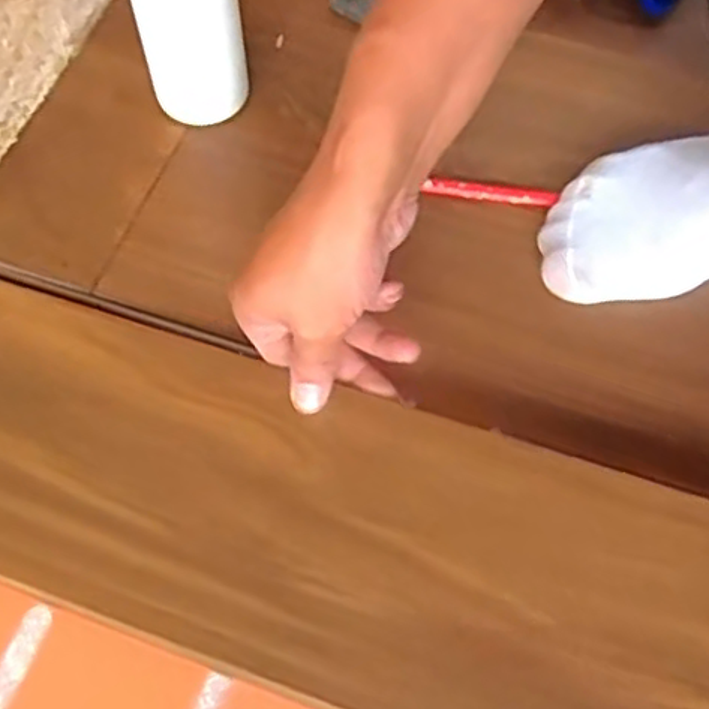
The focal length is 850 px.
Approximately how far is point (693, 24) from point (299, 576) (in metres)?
0.490

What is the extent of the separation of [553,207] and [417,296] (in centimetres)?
10.2

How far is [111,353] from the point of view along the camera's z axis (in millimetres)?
483

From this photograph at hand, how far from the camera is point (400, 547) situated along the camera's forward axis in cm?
42.2

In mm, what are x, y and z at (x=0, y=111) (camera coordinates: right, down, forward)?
(-223, -154, 546)

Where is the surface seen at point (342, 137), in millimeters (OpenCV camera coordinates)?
(-5, -98, 383)

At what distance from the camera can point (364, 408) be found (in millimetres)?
458

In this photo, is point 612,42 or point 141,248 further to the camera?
point 612,42

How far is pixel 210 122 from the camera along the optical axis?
569 millimetres

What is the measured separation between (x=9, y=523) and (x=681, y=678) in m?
0.333

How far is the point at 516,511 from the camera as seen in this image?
0.426m

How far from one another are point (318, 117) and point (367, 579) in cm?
31.8

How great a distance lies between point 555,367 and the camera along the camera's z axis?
19.83 inches

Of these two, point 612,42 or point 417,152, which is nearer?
point 417,152

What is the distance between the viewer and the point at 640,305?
51.8 cm

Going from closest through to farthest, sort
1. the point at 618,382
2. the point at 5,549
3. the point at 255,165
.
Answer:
the point at 5,549 → the point at 618,382 → the point at 255,165

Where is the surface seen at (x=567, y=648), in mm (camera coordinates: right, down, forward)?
(99, 136, 392)

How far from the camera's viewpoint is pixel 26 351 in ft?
1.595

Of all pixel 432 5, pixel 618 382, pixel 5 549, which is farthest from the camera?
pixel 618 382

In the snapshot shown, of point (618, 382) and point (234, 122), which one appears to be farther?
point (234, 122)

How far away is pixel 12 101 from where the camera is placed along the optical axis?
55.4cm

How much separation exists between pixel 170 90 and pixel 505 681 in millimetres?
410

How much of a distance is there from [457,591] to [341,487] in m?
0.079
